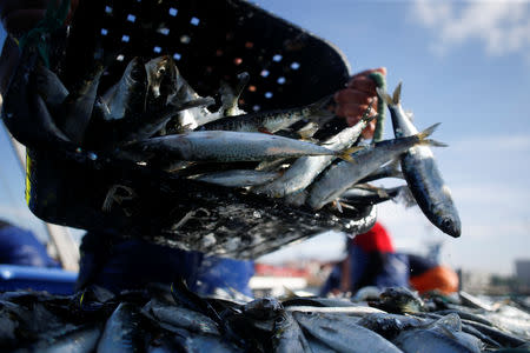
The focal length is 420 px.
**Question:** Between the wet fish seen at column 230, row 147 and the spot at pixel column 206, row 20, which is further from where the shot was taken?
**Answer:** The spot at pixel column 206, row 20

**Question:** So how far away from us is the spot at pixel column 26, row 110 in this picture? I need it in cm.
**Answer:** About 34.8 cm

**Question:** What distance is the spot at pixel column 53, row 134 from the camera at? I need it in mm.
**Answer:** About 355 mm

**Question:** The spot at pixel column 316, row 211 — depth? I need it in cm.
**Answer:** About 47.9 cm

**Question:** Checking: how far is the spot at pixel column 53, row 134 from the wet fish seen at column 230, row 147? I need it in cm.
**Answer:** About 15.9 cm

